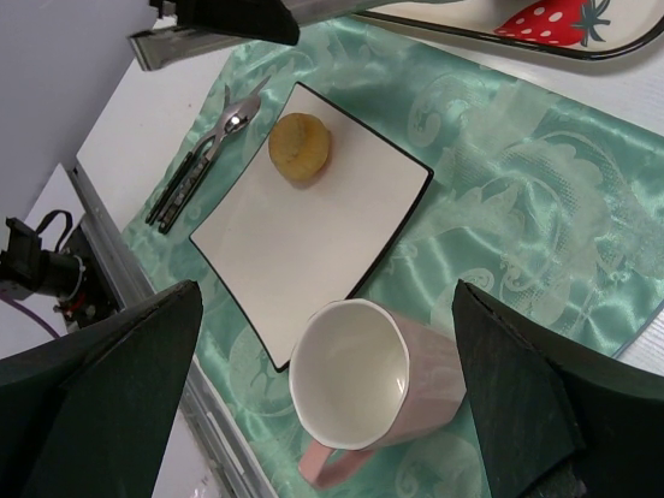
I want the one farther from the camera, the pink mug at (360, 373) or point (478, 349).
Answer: pink mug at (360, 373)
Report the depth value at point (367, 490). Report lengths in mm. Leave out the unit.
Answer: 355
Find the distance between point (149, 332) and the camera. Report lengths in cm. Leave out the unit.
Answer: 10.9
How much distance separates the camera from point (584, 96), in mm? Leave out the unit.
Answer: 334
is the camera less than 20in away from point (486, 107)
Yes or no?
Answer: yes
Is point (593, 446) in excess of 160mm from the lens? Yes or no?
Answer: no
